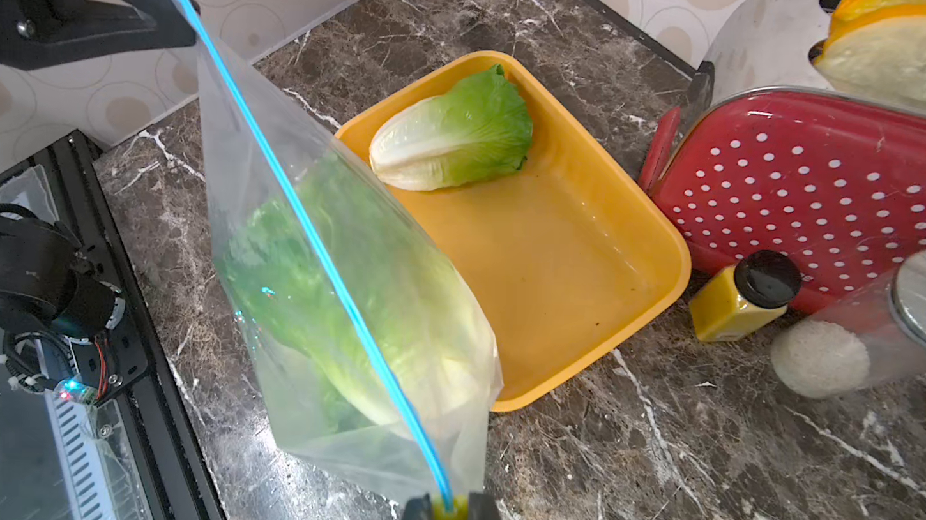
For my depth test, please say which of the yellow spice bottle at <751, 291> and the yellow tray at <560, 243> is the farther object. The yellow tray.
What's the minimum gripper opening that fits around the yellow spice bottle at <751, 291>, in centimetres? 5.5 centimetres.
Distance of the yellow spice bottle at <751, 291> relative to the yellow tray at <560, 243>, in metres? 0.185 metres.
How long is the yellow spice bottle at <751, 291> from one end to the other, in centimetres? 9.7 centimetres.
